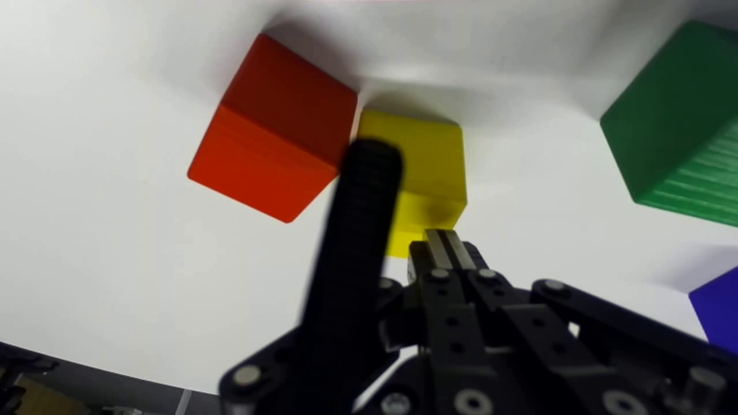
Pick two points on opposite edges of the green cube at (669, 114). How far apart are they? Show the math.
Actual size ~ 6.5 cm
Opposite edges: (669, 40), (669, 210)
Apparent size = 210 - 40 = 170 px
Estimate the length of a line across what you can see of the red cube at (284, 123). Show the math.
Actual size ~ 6.8 cm
Opposite edges: (246, 204), (312, 65)
Apparent size = sqrt((312 - 246)**2 + (204 - 65)**2) = 154 px
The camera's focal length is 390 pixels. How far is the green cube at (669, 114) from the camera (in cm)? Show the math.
Distance = focal length * actual size / apparent size = 390 * 6.5 / 170 = 14.9 cm
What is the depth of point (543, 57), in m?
0.162
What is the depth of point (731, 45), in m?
0.133
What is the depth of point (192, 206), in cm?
27.3
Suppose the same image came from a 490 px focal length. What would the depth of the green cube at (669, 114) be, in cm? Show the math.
Distance = focal length * actual size / apparent size = 490 * 6.5 / 170 = 18.7 cm
